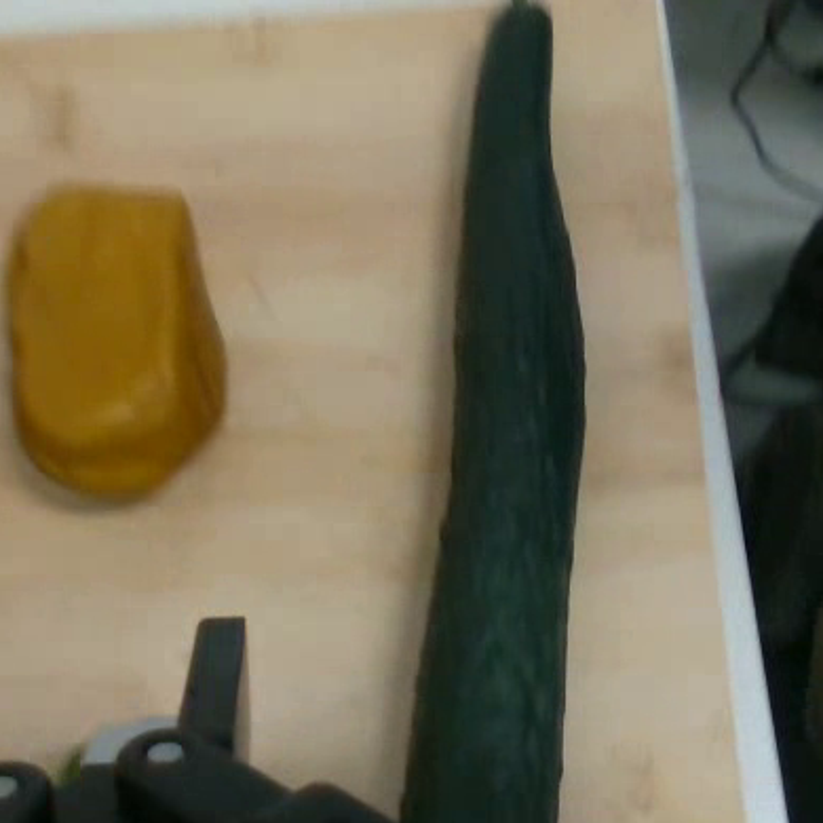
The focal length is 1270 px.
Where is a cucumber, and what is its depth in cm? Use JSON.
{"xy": [482, 779], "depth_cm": 28.6}
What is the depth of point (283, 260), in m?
0.384
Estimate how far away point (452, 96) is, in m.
0.398
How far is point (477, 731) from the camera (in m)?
0.291
